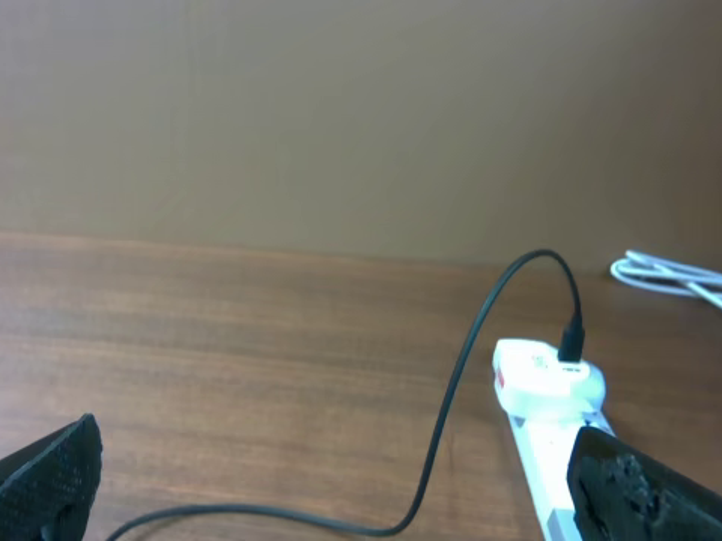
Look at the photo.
[request] Say which is more distant from the camera: the spot at (405, 161) or the spot at (414, 517).
[reply] The spot at (405, 161).
[request] Measure the straight-line distance from the spot at (184, 146) to the spot at (492, 236).
[reply] Approximately 392 mm.
[request] Where along the depth axis is the spot at (118, 191), counting from the camera?
[reply] Approximately 600 mm.
